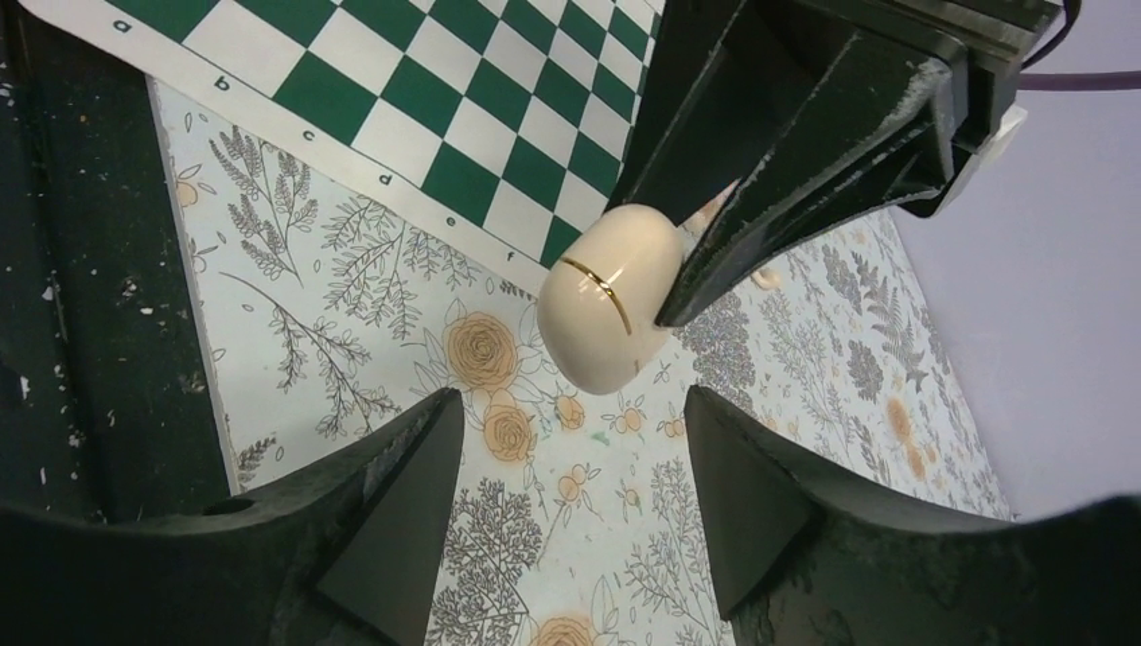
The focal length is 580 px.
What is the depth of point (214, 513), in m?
0.08
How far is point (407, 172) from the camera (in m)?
0.29
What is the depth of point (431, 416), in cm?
11.9
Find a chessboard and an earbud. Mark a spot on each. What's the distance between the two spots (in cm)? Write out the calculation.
Chessboard: pixel (454, 101), depth ≈ 32.1 cm
Earbud: pixel (607, 283), depth ≈ 13.7 cm
Gap across the image ≈ 13.8 cm
Depth gap = 32.1 - 13.7 = 18.4 cm
Distance = √(gap across the image² + depth gap²) = √(13.8² + 18.4²) = 23.0 cm
